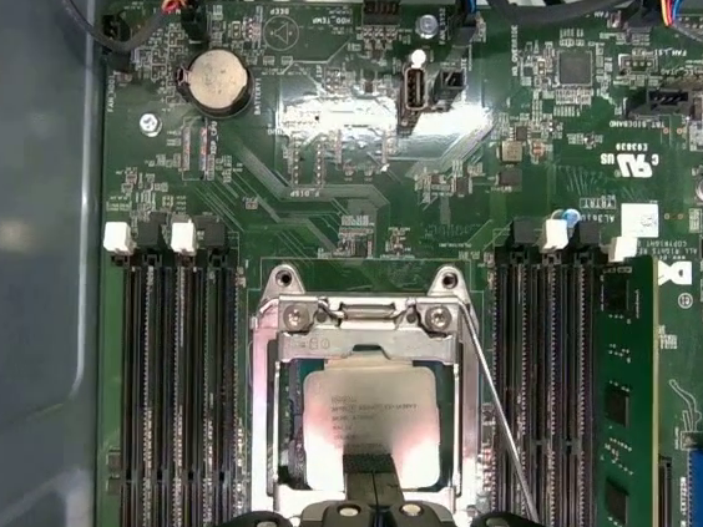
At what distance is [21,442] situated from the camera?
12.8cm

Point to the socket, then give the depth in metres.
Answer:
(271, 395), 0.162 metres

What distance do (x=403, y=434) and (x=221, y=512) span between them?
0.066 m

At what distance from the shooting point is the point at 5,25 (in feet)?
0.400

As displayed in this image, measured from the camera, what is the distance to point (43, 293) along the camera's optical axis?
13.8 cm

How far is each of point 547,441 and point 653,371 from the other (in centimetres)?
4.4

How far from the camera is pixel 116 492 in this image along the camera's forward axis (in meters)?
0.160

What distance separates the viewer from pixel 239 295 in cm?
16.5

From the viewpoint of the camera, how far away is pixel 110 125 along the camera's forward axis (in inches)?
6.56

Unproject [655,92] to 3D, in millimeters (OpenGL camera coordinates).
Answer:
(100, 56, -164)

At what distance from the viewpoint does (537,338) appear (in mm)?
166

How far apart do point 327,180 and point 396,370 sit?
67 mm

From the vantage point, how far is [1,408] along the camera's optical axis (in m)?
0.120

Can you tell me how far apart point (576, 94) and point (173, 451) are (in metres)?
0.184

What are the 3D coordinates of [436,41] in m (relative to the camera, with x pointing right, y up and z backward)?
(0.029, 0.077, -0.172)
